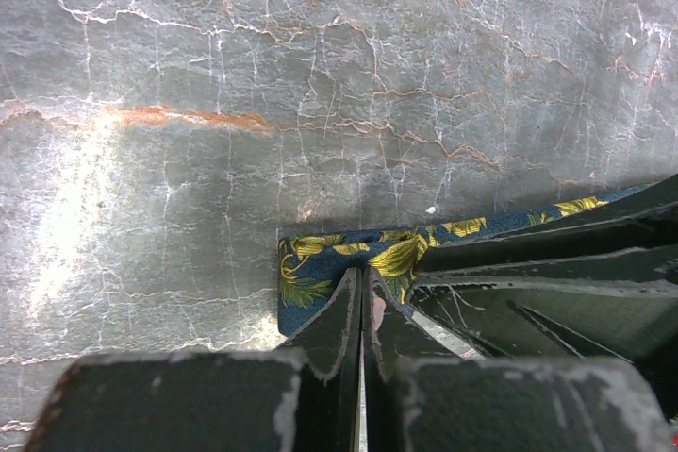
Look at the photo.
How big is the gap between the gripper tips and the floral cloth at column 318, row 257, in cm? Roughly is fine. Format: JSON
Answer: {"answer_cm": 2}
